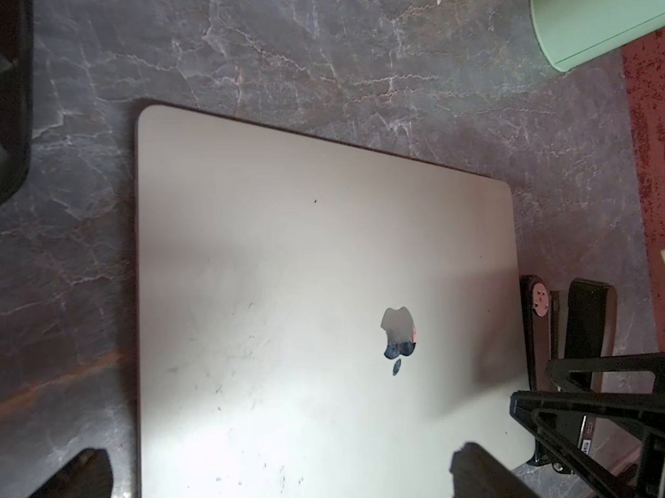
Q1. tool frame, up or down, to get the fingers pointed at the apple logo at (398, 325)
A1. Down

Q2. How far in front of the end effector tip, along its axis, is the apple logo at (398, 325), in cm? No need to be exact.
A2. Around 12 centimetres

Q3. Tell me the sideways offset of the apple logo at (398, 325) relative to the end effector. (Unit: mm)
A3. Right by 76 millimetres

